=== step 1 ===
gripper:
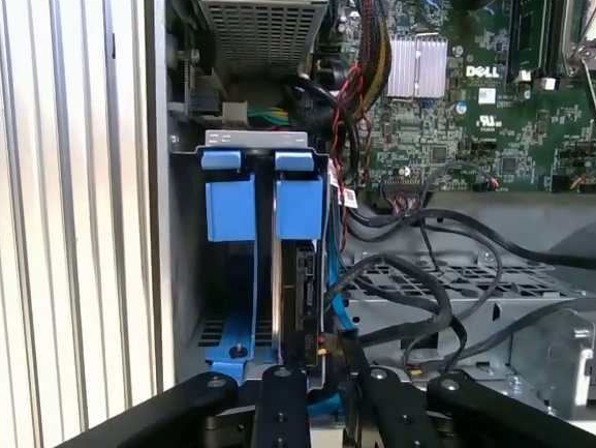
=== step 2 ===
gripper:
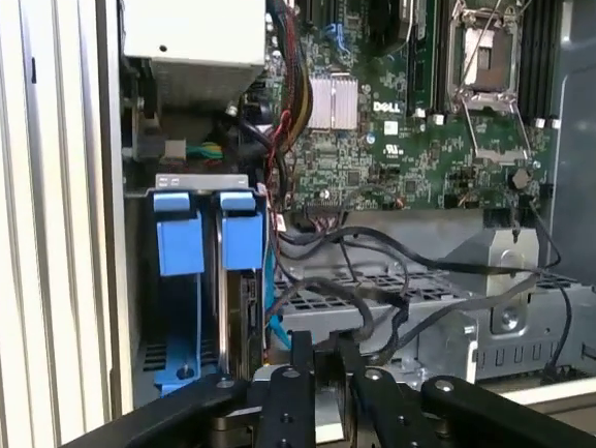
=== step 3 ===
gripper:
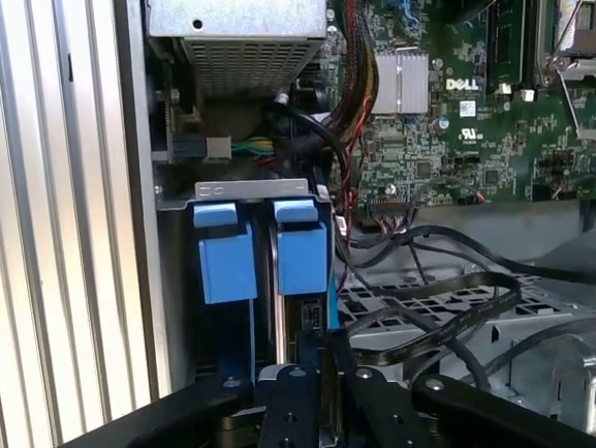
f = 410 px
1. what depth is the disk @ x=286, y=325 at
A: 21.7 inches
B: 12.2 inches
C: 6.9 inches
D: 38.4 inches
C
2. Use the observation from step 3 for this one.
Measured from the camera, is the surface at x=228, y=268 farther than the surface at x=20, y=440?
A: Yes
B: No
B
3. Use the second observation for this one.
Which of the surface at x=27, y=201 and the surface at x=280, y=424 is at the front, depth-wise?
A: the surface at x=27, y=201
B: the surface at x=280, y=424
B
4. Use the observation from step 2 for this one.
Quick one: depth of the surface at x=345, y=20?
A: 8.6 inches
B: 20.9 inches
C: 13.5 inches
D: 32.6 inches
C
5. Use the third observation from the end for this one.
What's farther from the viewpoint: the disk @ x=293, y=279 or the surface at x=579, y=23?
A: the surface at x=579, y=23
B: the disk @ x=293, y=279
A
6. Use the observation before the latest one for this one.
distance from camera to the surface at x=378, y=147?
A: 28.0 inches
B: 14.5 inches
B
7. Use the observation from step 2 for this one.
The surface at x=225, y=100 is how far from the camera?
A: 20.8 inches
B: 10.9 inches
B
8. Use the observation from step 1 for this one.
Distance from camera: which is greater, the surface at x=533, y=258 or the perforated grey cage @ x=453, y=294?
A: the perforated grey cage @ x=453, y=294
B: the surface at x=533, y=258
B
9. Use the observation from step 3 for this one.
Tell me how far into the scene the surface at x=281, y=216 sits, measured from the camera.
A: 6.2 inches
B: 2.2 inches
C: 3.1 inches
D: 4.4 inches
A
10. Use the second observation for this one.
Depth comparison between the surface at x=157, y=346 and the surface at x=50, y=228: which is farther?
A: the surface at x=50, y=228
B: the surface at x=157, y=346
A
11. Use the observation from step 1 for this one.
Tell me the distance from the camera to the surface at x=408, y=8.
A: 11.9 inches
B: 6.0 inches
A
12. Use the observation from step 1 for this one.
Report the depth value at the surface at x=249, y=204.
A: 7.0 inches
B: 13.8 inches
A
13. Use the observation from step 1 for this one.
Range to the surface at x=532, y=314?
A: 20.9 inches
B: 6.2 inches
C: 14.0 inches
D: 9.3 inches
D
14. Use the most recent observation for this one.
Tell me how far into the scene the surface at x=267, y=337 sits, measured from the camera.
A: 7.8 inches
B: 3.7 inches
A
